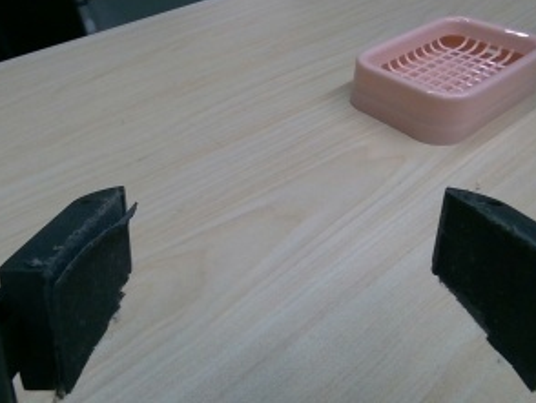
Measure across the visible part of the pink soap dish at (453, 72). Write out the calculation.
True size ~ 11.4 cm
Edge pixels: (358, 58), (521, 99)
Apparent size = sqrt((521 - 358)**2 + (99 - 58)**2) = 168 px
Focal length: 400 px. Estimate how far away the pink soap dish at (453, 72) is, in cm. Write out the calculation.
Distance = focal length * true size / apparent size = 400 * 11.4 / 168 = 27.1 cm
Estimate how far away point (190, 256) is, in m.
0.203
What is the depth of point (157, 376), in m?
0.160
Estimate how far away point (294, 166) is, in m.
0.246
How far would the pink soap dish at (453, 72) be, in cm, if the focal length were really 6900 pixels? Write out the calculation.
Distance = focal length * true size / apparent size = 6900 * 11.4 / 168 = 468.2 cm
